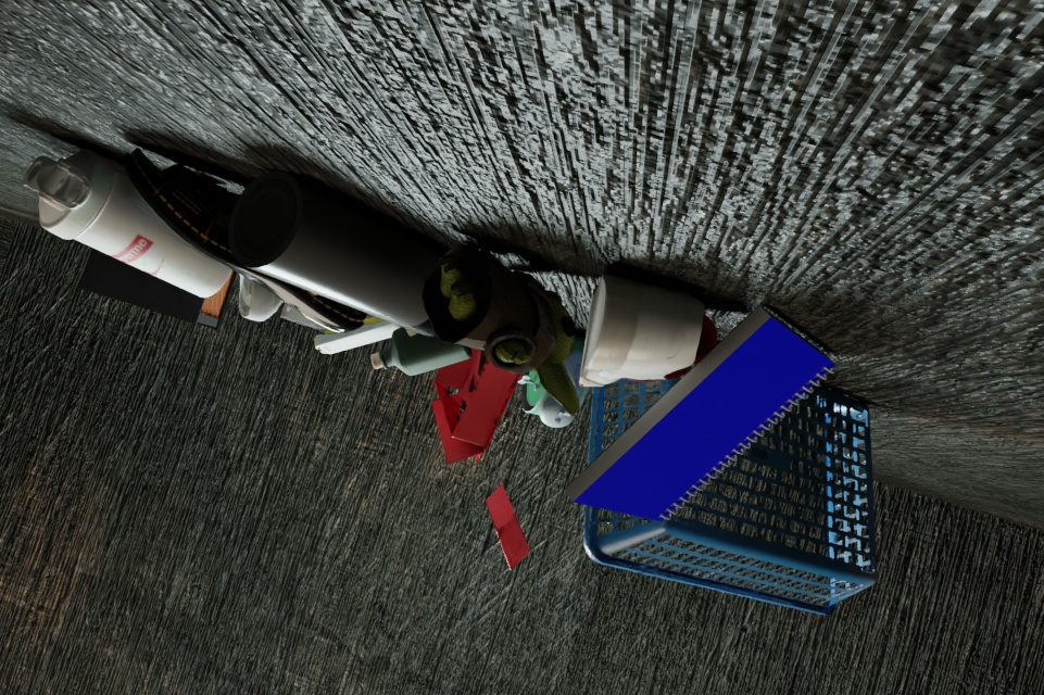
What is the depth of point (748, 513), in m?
1.008
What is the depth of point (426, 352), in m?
1.319
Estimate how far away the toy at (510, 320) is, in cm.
86.1
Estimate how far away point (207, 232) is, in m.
0.897
